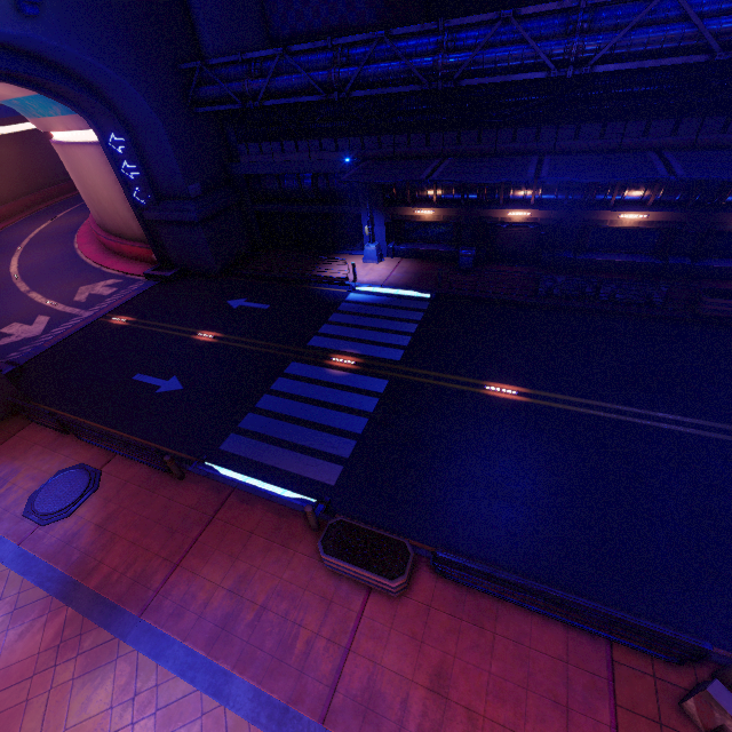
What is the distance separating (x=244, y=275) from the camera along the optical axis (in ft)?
78.5

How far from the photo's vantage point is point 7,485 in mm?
12305

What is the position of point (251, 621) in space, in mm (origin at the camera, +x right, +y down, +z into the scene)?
(-2662, 5920, 8477)

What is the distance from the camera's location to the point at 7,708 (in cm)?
771

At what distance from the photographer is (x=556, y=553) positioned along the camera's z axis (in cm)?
911

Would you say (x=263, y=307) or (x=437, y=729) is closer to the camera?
(x=437, y=729)

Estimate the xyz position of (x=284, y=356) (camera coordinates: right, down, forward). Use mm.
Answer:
(-3718, -442, 16641)

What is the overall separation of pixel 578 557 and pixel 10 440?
63.9ft

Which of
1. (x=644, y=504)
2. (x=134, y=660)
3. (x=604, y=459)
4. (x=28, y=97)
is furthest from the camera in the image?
(x=28, y=97)

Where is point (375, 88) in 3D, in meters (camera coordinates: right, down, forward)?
(0.45, -12.80, 16.89)

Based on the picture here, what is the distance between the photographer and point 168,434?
13641mm

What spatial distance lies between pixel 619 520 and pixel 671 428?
166 inches

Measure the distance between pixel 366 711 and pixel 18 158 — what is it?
6648 centimetres

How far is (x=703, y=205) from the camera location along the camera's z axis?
1664 cm

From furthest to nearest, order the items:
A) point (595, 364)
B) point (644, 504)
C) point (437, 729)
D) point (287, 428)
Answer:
point (595, 364) > point (287, 428) > point (644, 504) > point (437, 729)

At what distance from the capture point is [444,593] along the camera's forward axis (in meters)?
8.52

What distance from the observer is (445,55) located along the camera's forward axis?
1512 centimetres

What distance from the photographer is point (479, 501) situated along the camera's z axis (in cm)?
1035

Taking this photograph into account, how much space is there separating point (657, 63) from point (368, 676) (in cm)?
2072

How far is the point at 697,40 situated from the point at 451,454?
16206 mm

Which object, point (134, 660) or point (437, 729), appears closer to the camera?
point (437, 729)

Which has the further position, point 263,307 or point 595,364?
point 263,307

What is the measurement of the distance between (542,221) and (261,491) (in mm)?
18313
